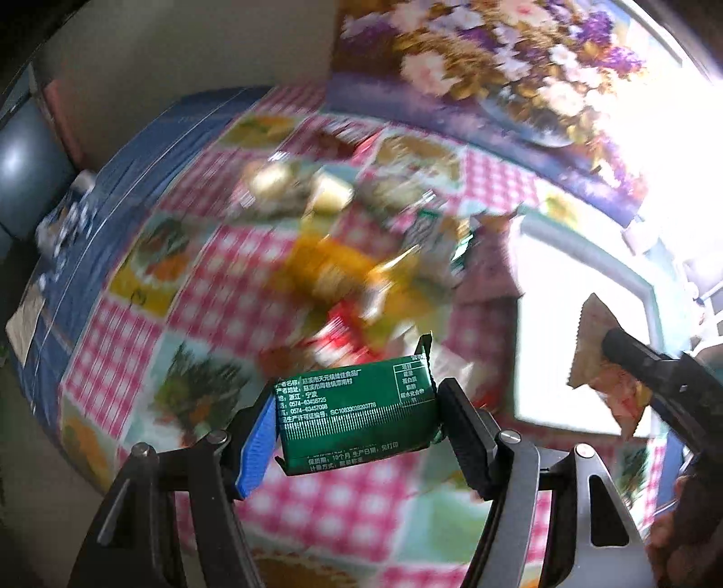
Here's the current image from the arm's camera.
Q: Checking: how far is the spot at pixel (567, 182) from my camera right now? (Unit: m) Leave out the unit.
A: 0.326
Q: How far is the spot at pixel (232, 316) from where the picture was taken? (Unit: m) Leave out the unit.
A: 0.220
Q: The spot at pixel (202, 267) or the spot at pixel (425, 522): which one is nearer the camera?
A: spot at pixel (425, 522)
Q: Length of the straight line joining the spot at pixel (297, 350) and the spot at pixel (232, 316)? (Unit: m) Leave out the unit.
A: 0.089
